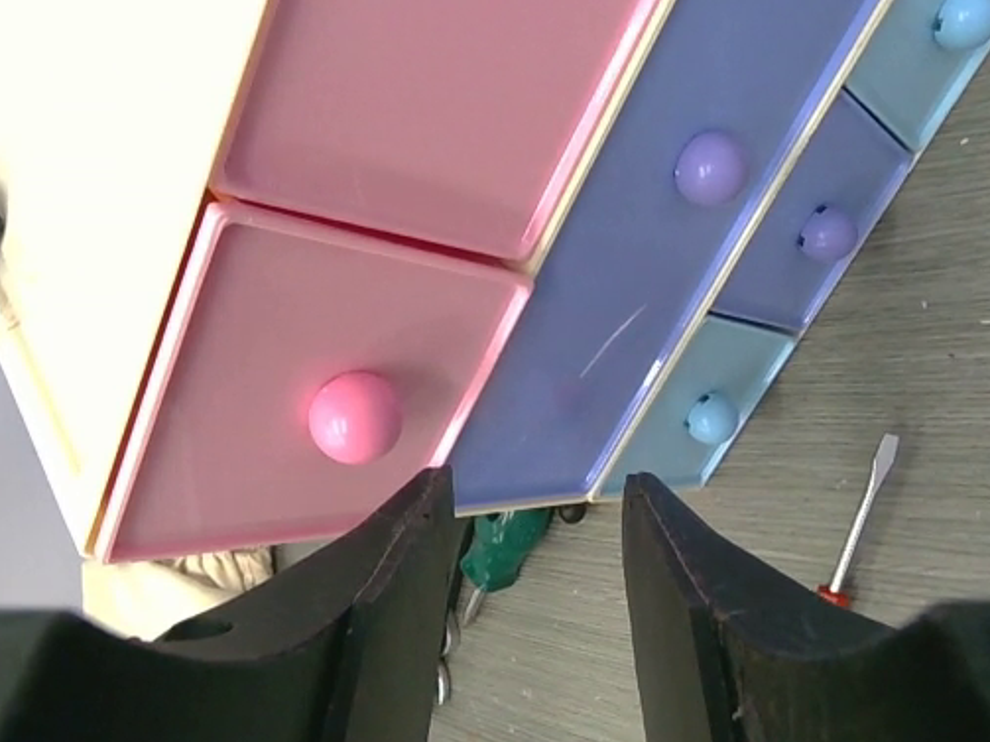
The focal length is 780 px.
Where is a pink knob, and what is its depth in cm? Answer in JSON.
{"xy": [353, 416], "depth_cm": 15.7}
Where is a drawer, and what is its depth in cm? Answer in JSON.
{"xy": [441, 65], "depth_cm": 13.7}
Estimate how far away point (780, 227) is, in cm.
24.7
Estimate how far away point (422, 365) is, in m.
0.175
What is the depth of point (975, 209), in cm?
26.5
